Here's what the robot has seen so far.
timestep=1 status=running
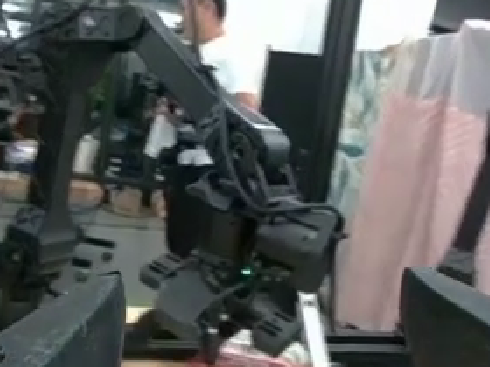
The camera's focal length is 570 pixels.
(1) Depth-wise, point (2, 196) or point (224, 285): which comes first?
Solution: Point (224, 285)
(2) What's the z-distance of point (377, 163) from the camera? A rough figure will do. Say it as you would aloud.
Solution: Three hundred fifty-four centimetres
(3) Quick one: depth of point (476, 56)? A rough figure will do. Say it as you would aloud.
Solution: Two hundred eighty-five centimetres
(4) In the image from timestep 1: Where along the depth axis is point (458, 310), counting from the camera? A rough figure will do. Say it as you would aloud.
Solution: Nine centimetres
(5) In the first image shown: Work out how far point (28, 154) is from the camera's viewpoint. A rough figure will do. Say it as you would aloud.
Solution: Two hundred twenty-eight centimetres
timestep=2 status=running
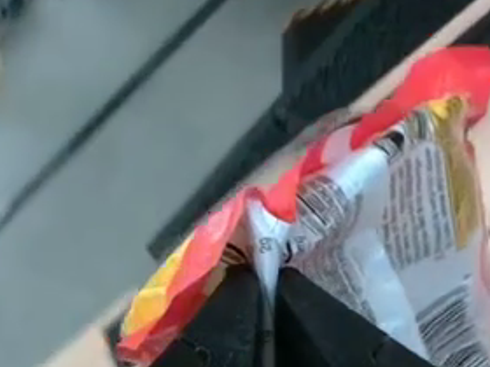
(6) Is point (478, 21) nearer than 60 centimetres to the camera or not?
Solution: Yep
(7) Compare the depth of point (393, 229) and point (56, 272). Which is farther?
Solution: Point (56, 272)
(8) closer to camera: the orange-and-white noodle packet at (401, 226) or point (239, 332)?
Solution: Point (239, 332)
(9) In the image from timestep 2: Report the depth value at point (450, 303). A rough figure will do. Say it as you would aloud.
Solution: Fourteen centimetres
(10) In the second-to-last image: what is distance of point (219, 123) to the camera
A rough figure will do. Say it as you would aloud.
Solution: Fifty-five centimetres
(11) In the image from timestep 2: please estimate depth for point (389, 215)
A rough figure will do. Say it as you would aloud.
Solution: Thirteen centimetres
